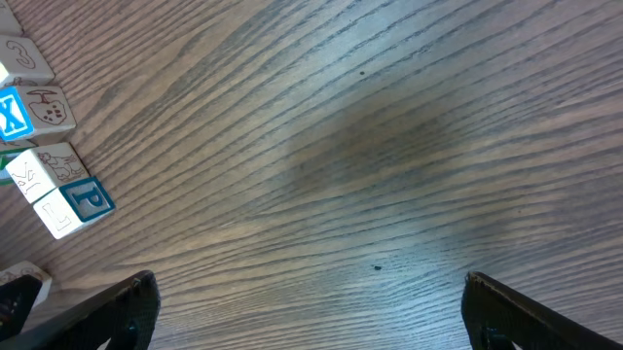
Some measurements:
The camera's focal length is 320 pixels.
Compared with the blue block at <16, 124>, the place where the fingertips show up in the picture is lower.
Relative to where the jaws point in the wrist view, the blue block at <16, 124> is 0.6 in up.
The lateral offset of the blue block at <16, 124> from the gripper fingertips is 7.5 in left.
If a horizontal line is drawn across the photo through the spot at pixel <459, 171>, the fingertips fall below it.
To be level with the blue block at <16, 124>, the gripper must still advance 4.9 in.
